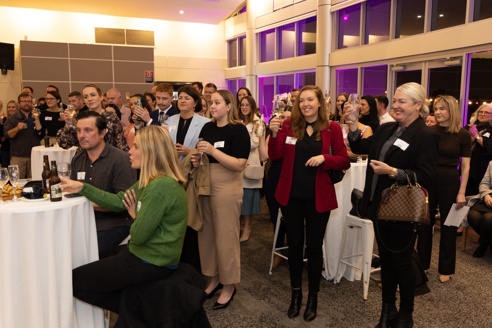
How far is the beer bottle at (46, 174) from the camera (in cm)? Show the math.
Edge pixels: (47, 155), (45, 192)
Physical size: about 23.6 cm
Size in pixels = sqrt((47 - 45)^2 + (192 - 155)^2) = 37 px
Focal length: about 380 px
Distance from the camera = focal length * physical size / size in pixels = 380 * 23.6 / 37 = 242.4 cm
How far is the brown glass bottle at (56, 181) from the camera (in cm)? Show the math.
Edge pixels: (53, 160), (56, 201)
Physical size: about 23.6 cm
Size in pixels = sqrt((56 - 53)^2 + (201 - 160)^2) = 41 px
Distance from the camera = focal length * physical size / size in pixels = 380 * 23.6 / 41 = 218.7 cm
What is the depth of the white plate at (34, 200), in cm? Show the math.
Edge pixels: (20, 200), (49, 198)
Physical size: about 17.1 cm
Size in pixels = sqrt((49 - 20)^2 + (200 - 198)^2) = 29 px
Distance from the camera = focal length * physical size / size in pixels = 380 * 17.1 / 29 = 224.1 cm
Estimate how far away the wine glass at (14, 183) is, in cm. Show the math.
Edge pixels: (12, 165), (17, 200)
Physical size: about 22.1 cm
Size in pixels = sqrt((17 - 12)^2 + (200 - 165)^2) = 35 px
Distance from the camera = focal length * physical size / size in pixels = 380 * 22.1 / 35 = 239.9 cm
